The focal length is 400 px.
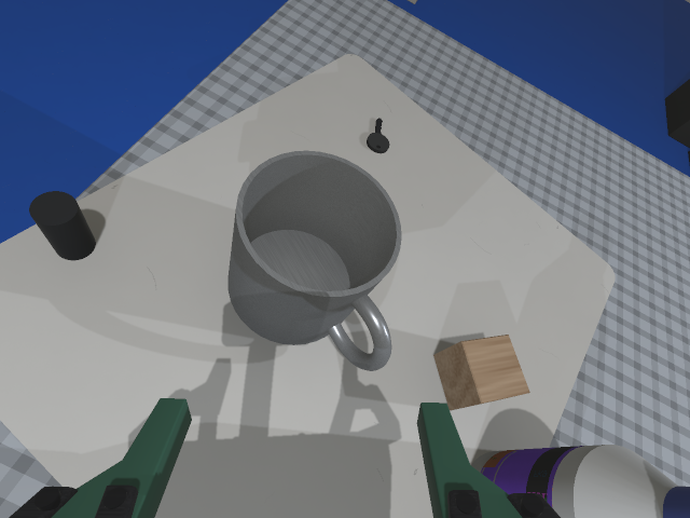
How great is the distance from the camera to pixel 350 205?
0.853 ft

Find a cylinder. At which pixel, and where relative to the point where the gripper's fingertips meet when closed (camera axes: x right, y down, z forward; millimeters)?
[63,225], offset (-141, -64, 99)

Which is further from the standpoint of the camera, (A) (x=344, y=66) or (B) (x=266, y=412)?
(A) (x=344, y=66)

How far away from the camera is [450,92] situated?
450 mm

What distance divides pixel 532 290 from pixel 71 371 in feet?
1.134

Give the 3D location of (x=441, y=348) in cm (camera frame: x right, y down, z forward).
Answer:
(7.3, 6.7, 30.0)

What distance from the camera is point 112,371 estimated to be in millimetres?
229

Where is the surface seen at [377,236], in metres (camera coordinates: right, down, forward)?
(0.020, -0.014, 0.248)

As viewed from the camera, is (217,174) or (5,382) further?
(217,174)

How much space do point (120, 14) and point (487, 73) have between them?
149.9 centimetres

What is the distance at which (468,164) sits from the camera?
0.403m

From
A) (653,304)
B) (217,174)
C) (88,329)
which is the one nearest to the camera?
(88,329)

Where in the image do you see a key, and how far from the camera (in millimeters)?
(377, 139), 374 millimeters

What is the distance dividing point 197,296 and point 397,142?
0.236 metres

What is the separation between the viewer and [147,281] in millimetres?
257

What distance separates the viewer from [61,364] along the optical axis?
22.3cm

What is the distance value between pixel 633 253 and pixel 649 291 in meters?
0.044

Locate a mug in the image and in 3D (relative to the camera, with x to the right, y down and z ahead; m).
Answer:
(313, 247), at (-0.024, -0.009, 0.301)

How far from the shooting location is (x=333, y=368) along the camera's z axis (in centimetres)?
26.8

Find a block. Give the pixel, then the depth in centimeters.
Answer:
(480, 371), 25.5 centimeters

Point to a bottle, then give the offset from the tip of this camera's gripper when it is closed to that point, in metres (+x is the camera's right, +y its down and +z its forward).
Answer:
(588, 481), offset (0.123, 0.056, 0.063)

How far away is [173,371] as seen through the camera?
0.238m
